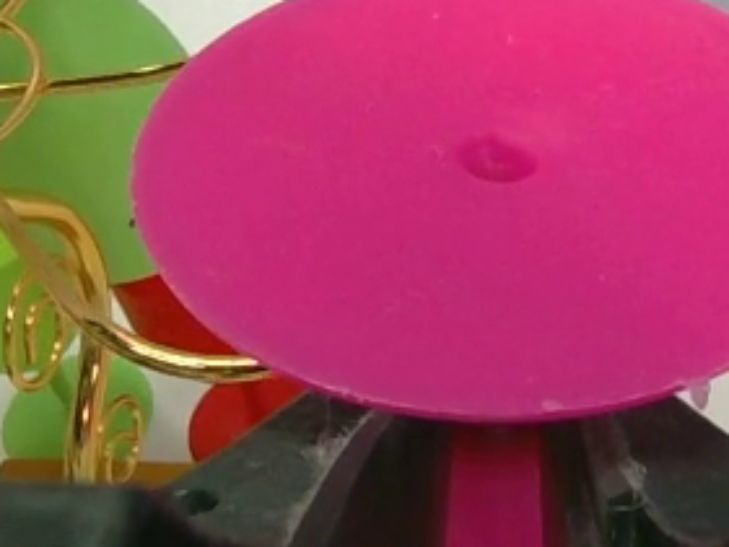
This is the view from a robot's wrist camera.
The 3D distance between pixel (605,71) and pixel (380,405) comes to 5.0 cm.
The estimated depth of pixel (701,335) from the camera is 8.7 cm.
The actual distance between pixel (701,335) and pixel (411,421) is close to 2.8 cm.
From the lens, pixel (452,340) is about 9.0 cm away.
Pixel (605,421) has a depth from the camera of 9.3 cm.
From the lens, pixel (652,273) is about 9.3 cm away.
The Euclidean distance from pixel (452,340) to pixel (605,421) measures 1.7 cm.
